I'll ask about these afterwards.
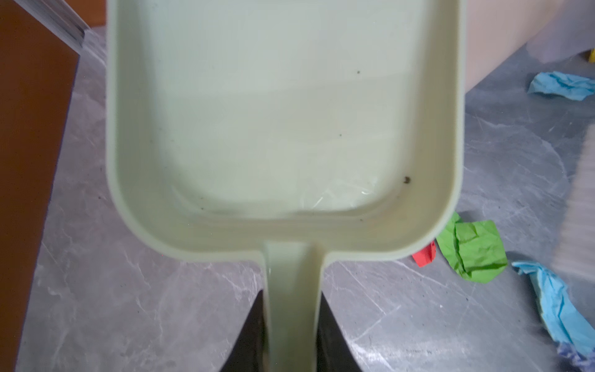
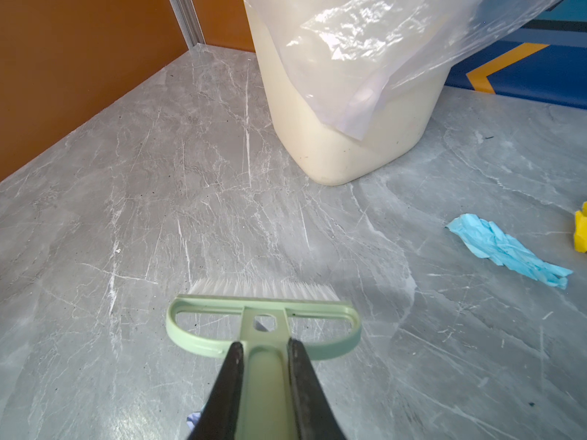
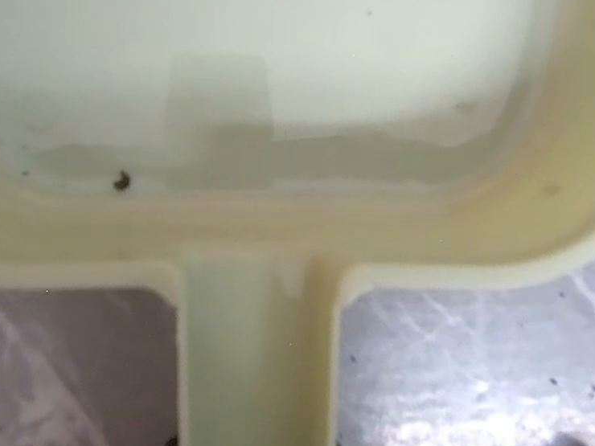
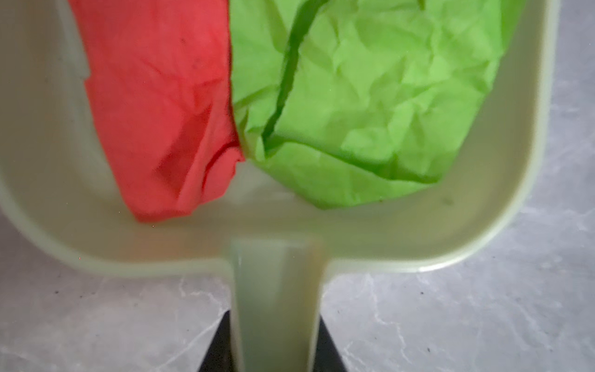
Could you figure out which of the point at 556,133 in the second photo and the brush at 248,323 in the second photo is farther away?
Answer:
The point at 556,133 in the second photo is deeper.
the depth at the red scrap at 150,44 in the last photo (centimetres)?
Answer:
The camera is 6.4 cm from the red scrap at 150,44 in the last photo.
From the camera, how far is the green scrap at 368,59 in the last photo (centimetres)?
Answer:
About 7.0 cm.
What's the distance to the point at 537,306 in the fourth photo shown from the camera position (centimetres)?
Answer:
Around 14.8 cm.
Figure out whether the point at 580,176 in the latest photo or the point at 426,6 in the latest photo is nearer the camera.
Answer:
It's the point at 426,6 in the latest photo.
